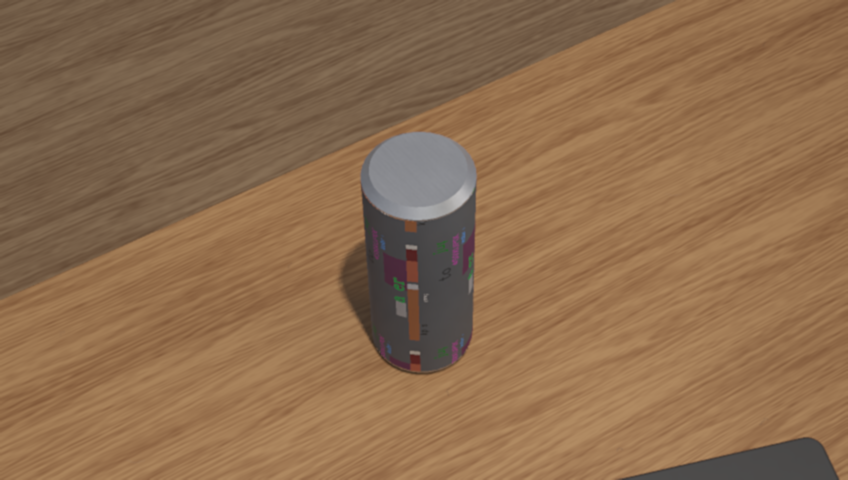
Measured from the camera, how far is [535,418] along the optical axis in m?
0.705

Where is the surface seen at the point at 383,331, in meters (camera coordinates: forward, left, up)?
(0.703, 0.020, -0.046)

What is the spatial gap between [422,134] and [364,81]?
1214 millimetres

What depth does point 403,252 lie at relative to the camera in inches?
25.16

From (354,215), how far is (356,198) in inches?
0.49

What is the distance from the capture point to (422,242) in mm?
632

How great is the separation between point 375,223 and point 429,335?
0.083 m

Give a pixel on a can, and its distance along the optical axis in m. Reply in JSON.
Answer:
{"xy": [420, 249], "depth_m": 0.636}

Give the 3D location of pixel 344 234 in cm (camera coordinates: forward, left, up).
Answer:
(78.0, 4.5, 0.3)

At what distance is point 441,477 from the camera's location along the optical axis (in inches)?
26.98

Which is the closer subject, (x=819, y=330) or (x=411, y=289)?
(x=411, y=289)

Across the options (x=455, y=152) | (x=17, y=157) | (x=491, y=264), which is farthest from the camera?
(x=17, y=157)

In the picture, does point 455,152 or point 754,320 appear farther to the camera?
point 754,320

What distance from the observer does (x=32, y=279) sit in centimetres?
165.1

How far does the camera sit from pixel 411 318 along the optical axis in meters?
0.680

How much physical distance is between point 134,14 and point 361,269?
1.266 m

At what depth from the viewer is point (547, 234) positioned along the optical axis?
0.778 m

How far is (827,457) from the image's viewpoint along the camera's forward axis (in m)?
0.676
